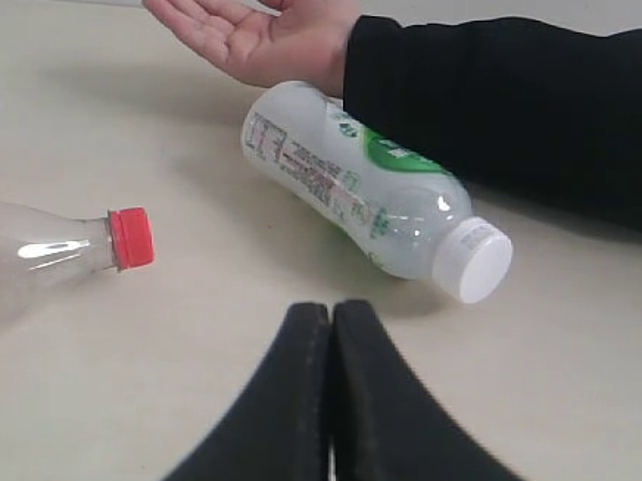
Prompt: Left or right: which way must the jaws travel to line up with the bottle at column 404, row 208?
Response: Right.

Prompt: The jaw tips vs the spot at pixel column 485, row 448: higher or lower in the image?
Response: Higher.

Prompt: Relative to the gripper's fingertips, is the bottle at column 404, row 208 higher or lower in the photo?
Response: Higher.

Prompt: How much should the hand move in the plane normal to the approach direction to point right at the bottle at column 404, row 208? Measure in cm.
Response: Right by 4.2 cm / down by 7.4 cm.

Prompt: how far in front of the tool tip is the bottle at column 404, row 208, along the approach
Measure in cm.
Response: Approximately 22.3 cm.

